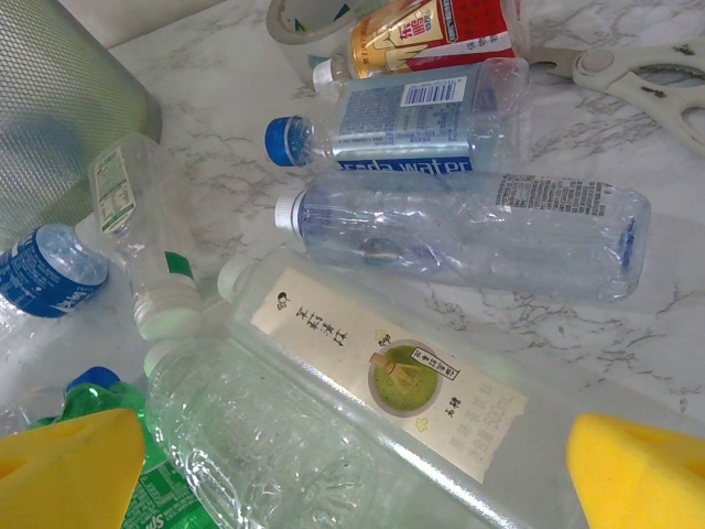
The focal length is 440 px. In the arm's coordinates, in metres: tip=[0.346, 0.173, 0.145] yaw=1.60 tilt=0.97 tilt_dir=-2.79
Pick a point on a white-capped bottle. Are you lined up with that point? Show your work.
White-capped bottle: at (463, 226)
Where the gripper would land if lowered vertically: (439, 456)
Gap right in the picture: about 0.017 m
Gap up in the picture: about 0.093 m
Picture right, in the arm's axes = (cos(yaw), sin(yaw)) = (cos(1.60), sin(1.60)) = (-0.029, 1.000)
Picture up, in the arm's axes = (-sin(yaw), cos(yaw)) = (-1.000, -0.029)
Move = gap right * picture right + gap up * picture up = 0.017 * (-0.029, 1.000) + 0.093 * (-1.000, -0.029) = (-0.093, 0.014) m
New position = tip + move = (0.346, 0.173) + (-0.093, 0.014) = (0.253, 0.187) m
Distance to move = sqrt((-0.093)^2 + 0.014^2) = 0.094 m
Lined up (within 0.02 m)? 0.094 >= 0.02, so no
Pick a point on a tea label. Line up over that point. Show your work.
Tea label: at (375, 386)
Where the gripper would land if lowered vertically: (439, 456)
Gap right in the picture: about -0.023 m
Gap up in the picture: about 0.026 m
Picture right, in the arm's axes = (cos(yaw), sin(yaw)) = (cos(1.60), sin(1.60)) = (-0.029, 1.000)
Picture up, in the arm's axes = (-sin(yaw), cos(yaw)) = (-1.000, -0.029)
Move = gap right * picture right + gap up * picture up = -0.023 * (-0.029, 1.000) + 0.026 * (-1.000, -0.029) = (-0.025, -0.024) m
New position = tip + move = (0.346, 0.173) + (-0.025, -0.024) = (0.321, 0.149) m
Distance to move = sqrt((-0.025)^2 + (-0.024)^2) = 0.035 m
Already lined up (within 0.02 m)? 0.035 >= 0.02, so no
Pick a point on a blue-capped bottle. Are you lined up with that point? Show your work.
Blue-capped bottle: at (430, 116)
Where the gripper would land if lowered vertically: (439, 456)
Gap right in the picture: about 0.009 m, after correcting for the viewing angle (in raw pixels, the point is left of the landing spot)
Gap up in the picture: about 0.154 m
Picture right, in the arm's axes = (cos(yaw), sin(yaw)) = (cos(1.60), sin(1.60)) = (-0.029, 1.000)
Picture up, in the arm's axes = (-sin(yaw), cos(yaw)) = (-1.000, -0.029)
Move = gap right * picture right + gap up * picture up = 0.009 * (-0.029, 1.000) + 0.154 * (-1.000, -0.029) = (-0.154, 0.005) m
New position = tip + move = (0.346, 0.173) + (-0.154, 0.005) = (0.192, 0.178) m
Distance to move = sqrt((-0.154)^2 + 0.005^2) = 0.154 m
Lined up (within 0.02 m)? 0.154 >= 0.02, so no
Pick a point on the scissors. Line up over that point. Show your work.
Scissors: at (644, 61)
Where the gripper would land if lowered vertically: (439, 456)
Gap right in the picture: about 0.117 m
Gap up in the picture: about 0.194 m
Picture right, in the arm's axes = (cos(yaw), sin(yaw)) = (cos(1.60), sin(1.60)) = (-0.029, 1.000)
Picture up, in the arm's axes = (-sin(yaw), cos(yaw)) = (-1.000, -0.029)
Move = gap right * picture right + gap up * picture up = 0.117 * (-0.029, 1.000) + 0.194 * (-1.000, -0.029) = (-0.197, 0.111) m
New position = tip + move = (0.346, 0.173) + (-0.197, 0.111) = (0.149, 0.284) m
Distance to move = sqrt((-0.197)^2 + 0.111^2) = 0.226 m
Already lined up (within 0.02 m)? 0.226 >= 0.02, so no
